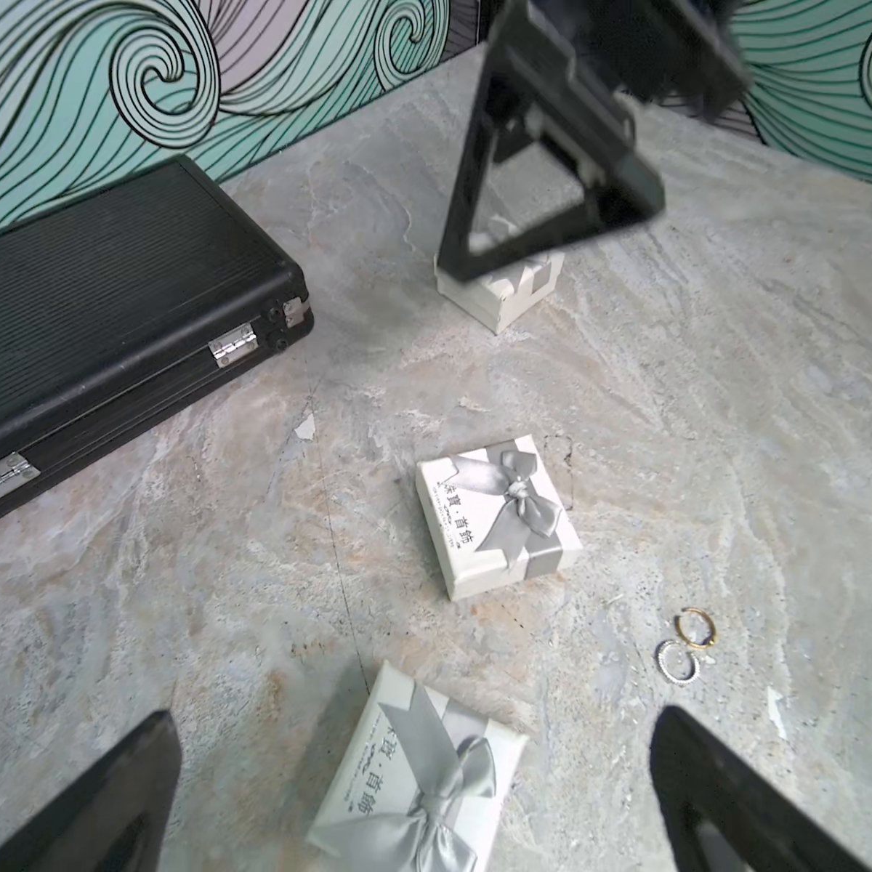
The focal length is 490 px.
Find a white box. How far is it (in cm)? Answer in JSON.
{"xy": [421, 785], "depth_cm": 20.8}
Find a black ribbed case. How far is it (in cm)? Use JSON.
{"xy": [19, 352], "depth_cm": 32.1}
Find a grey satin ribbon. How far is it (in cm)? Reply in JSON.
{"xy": [527, 519], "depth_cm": 26.9}
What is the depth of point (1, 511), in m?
0.319
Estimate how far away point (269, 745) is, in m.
0.254
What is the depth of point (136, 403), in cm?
33.5
